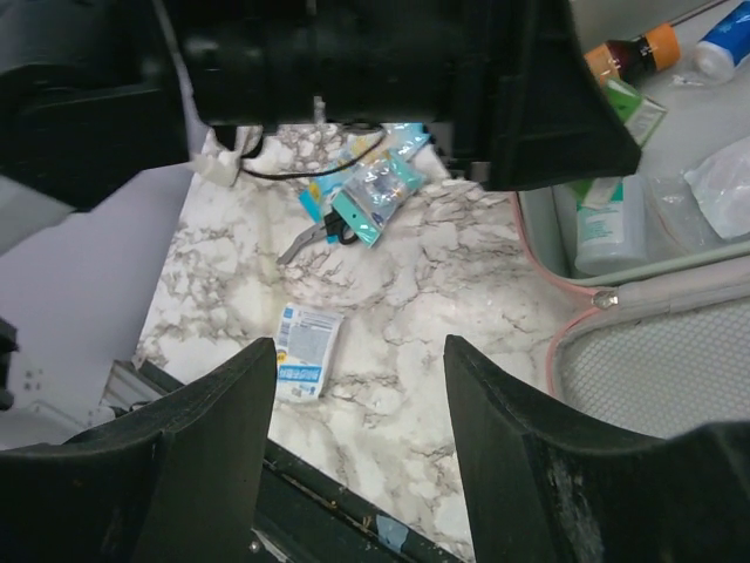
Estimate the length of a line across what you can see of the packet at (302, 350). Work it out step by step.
Real size ≈ 10.1 cm
Edge pixels: (289, 400), (314, 310)
Size in pixels = √((314 − 289)² + (400 − 310)²) = 93 px
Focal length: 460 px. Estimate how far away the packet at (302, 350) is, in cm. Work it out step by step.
Distance from the camera = focal length × real size / size in pixels = 460 × 10.1 / 93 = 50.0 cm
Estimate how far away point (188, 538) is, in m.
0.078
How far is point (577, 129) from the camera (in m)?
0.205
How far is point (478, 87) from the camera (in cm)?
18.1
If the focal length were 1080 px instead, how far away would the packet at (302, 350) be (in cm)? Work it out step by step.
Distance from the camera = focal length × real size / size in pixels = 1080 × 10.1 / 93 = 117.3 cm
